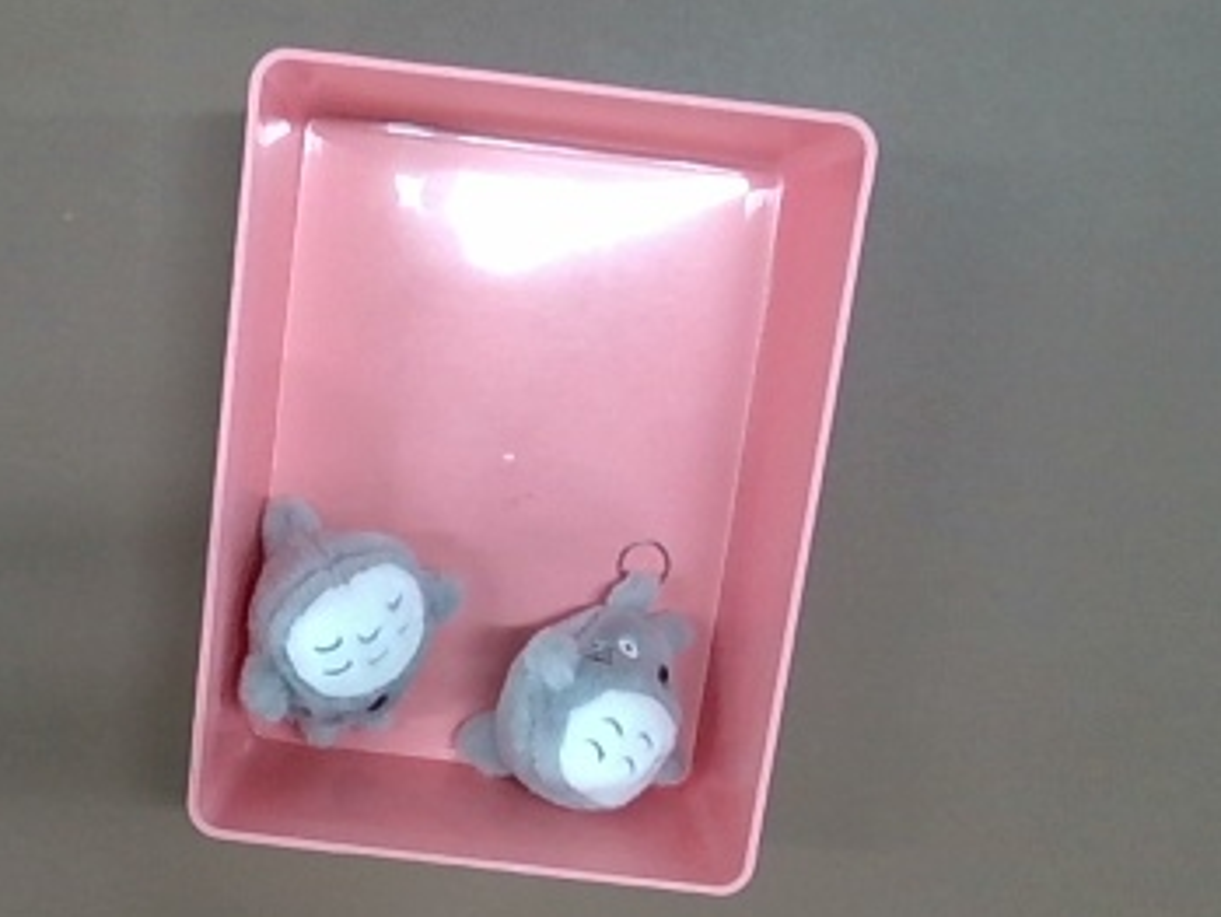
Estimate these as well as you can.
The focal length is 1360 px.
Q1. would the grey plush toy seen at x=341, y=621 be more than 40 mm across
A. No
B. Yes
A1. B

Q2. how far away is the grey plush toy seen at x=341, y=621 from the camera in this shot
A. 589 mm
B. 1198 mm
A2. A

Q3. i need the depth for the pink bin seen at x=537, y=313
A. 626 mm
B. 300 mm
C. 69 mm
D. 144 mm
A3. A

